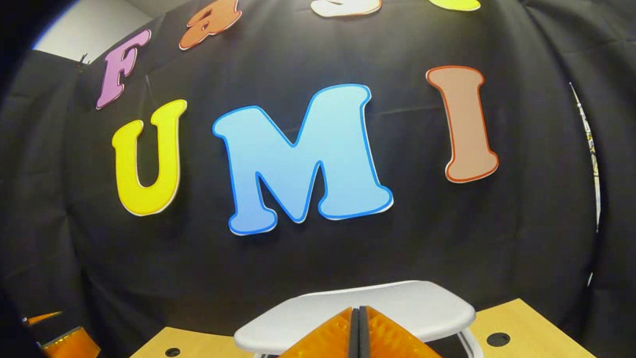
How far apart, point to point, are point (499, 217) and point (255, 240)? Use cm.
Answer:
55.6 centimeters
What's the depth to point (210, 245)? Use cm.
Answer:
52.6 centimeters
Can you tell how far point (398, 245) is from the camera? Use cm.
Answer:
48.0 centimeters
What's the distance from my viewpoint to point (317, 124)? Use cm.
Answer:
49.0 centimeters
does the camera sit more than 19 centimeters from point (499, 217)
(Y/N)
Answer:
Y
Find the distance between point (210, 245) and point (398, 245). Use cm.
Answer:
42.1 centimeters
